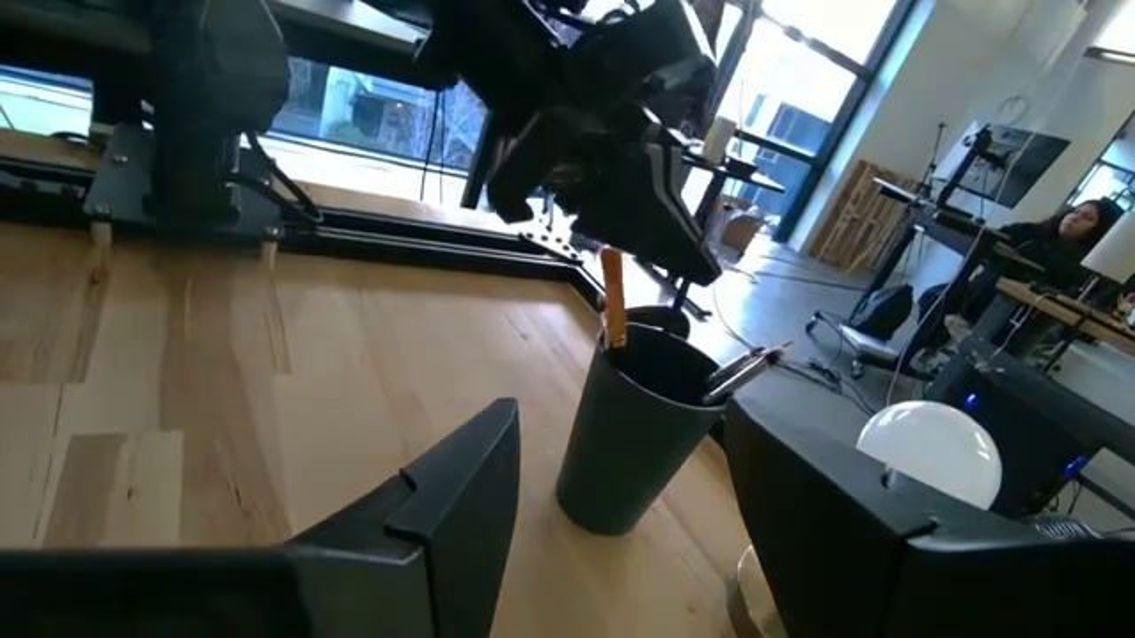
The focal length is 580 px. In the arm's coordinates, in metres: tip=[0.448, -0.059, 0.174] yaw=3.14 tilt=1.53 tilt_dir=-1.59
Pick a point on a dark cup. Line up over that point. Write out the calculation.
Dark cup: pixel (634, 435)
Spot straight below the gripper: below the picture
Offset right in the picture ~ 0.050 m
Offset up in the picture ~ 0.155 m
Picture right, in the arm's axes = (cos(yaw), sin(yaw)) = (cos(3.14), sin(3.14)) = (-1.000, 0.002)
Picture up, in the arm's axes = (-sin(yaw), cos(yaw)) = (-0.002, -1.000)
Move = offset right * picture right + offset up * picture up = 0.050 * (-1.000, 0.002) + 0.155 * (-0.002, -1.000) = (-0.050, -0.155) m
New position = tip + move = (0.448, -0.059) + (-0.050, -0.155) = (0.398, -0.214) m
Distance to move = sqrt((-0.050)**2 + (-0.155)**2) = 0.163 m
Lined up before the move (within 0.02 m)? 0.163 >= 0.02, so no
